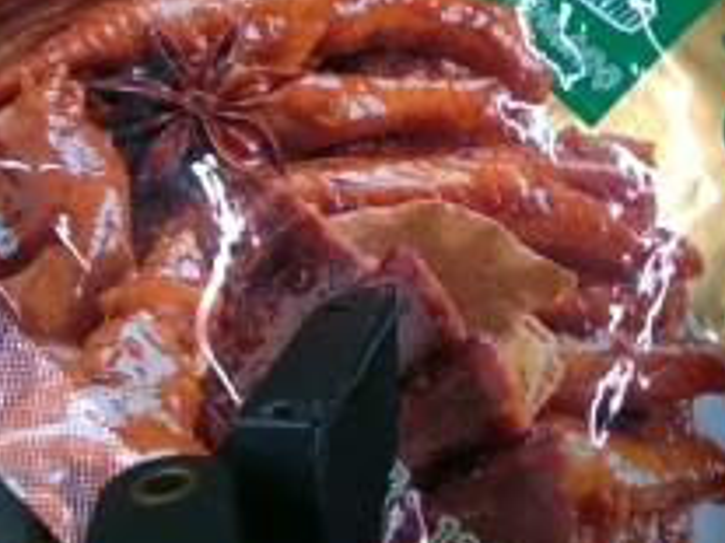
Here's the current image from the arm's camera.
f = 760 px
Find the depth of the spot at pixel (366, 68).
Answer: approximately 12.1 centimeters
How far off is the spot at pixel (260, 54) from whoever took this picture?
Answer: approximately 12.3 centimeters
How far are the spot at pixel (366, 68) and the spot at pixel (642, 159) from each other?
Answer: approximately 4.6 centimeters
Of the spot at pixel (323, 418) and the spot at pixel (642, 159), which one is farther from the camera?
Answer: the spot at pixel (642, 159)
